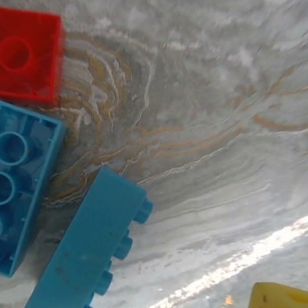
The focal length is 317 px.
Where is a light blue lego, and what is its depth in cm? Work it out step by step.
Pixel: (86, 254)
Endpoints: (60, 240), (109, 268)
Size in the image = √((109 - 60)² + (268 - 240)²) = 56 px
True size ≈ 2.1 cm
Depth = focal length × true size / size in the image = 317 × 2.1 / 56 = 11.9 cm
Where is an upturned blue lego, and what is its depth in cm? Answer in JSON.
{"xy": [1, 185], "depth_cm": 12.6}
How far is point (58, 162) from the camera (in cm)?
14.2
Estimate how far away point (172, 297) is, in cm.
15.0
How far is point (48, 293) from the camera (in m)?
0.115
